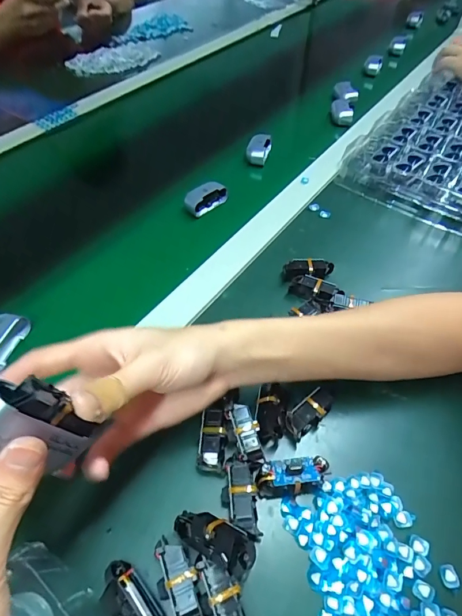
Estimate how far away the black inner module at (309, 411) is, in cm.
31.9
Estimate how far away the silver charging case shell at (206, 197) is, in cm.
50.0
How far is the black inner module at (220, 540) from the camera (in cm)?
25.1
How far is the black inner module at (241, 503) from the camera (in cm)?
27.7
